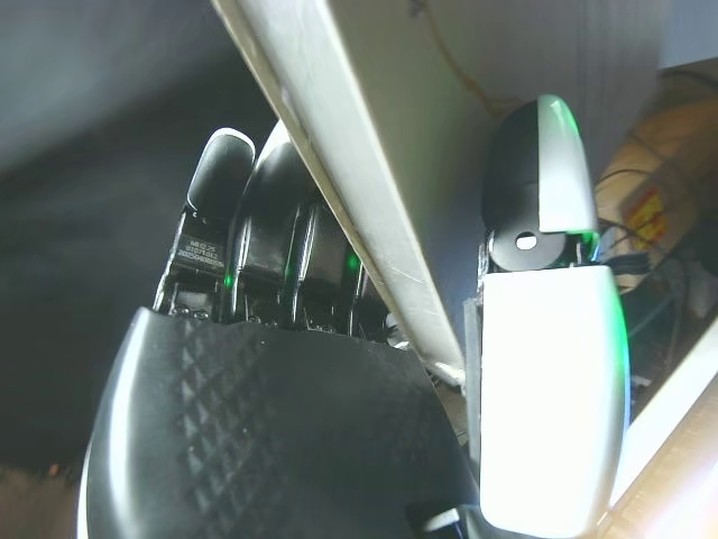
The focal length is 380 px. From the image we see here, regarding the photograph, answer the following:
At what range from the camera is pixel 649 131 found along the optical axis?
73.1cm

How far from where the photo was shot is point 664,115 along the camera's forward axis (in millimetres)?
751

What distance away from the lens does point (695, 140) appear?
2.289ft

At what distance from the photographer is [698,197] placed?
2.367 ft

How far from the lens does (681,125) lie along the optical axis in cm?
72.1

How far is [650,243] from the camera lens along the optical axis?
0.69 metres

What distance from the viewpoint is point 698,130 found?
701 millimetres
